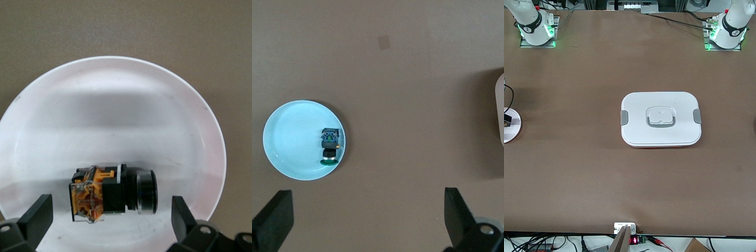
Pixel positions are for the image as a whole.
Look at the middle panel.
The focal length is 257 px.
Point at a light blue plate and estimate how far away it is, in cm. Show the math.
Location: (289, 139)
Opposite edges: (262, 140), (345, 140)
Size in the image = 345 − 262 = 83 px
Physical size ≈ 18.4 cm
Depth = focal length × physical size ÷ size in the image = 257 × 18.4 ÷ 83 = 57.0 cm
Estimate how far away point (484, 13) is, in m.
0.552
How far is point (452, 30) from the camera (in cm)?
55.6
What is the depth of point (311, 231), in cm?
61.5
